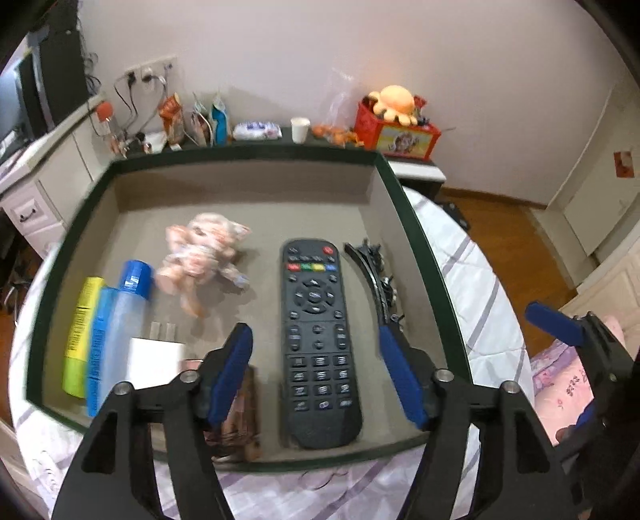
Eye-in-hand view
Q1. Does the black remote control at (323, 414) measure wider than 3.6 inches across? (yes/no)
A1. No

